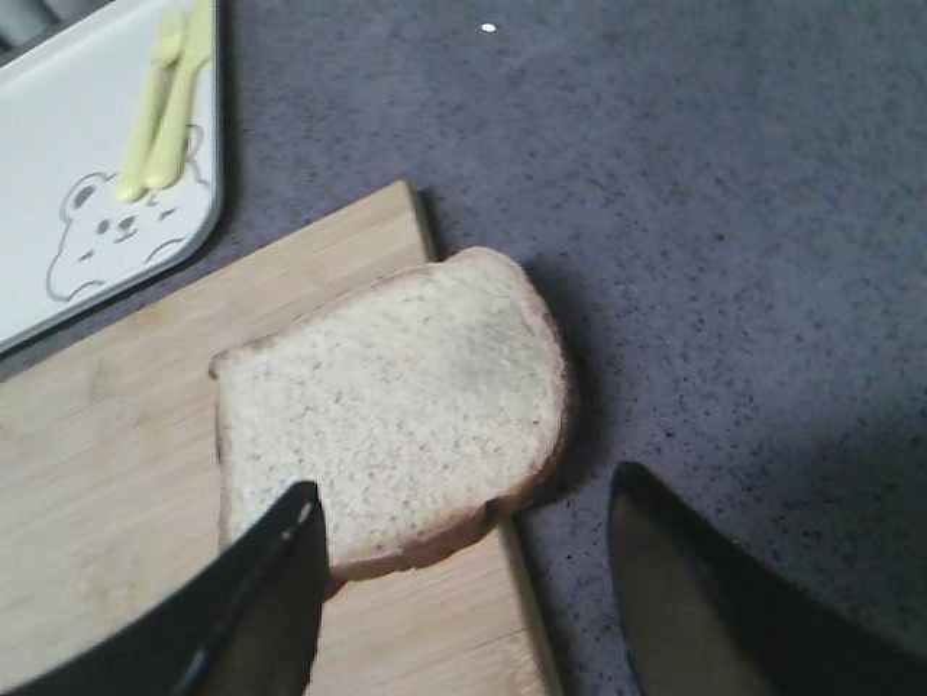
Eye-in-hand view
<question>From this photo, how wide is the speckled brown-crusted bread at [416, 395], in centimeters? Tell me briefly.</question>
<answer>Edge to edge, the speckled brown-crusted bread at [416, 395] spans 13.7 cm.</answer>
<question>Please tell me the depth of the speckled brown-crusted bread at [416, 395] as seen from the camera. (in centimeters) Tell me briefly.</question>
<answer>The speckled brown-crusted bread at [416, 395] is at a depth of 25.5 cm.</answer>
